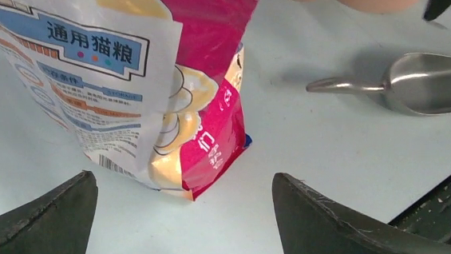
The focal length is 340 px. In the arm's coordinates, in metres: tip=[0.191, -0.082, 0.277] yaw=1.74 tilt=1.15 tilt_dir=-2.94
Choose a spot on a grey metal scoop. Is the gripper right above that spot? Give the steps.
Grey metal scoop: pixel (433, 85)
Spot straight below the gripper: (197, 213)
Gap right in the picture ≈ 0.302 m
Gap up in the picture ≈ 0.156 m
Picture right, in the arm's axes = (cos(yaw), sin(yaw)) = (cos(1.74), sin(1.74)) = (-0.168, 0.986)
Picture up, in the arm's axes = (-sin(yaw), cos(yaw)) = (-0.986, -0.168)
Move = gap right × picture right + gap up × picture up = 0.302 × (-0.168, 0.986) + 0.156 × (-0.986, -0.168) = (-0.205, 0.272) m
New position = tip + move = (0.191, -0.082) + (-0.205, 0.272) = (-0.014, 0.190) m
Distance to move = √((-0.205)² + 0.272²) = 0.341 m
Lined up (within 0.02 m)? 0.341 ≥ 0.02, so no
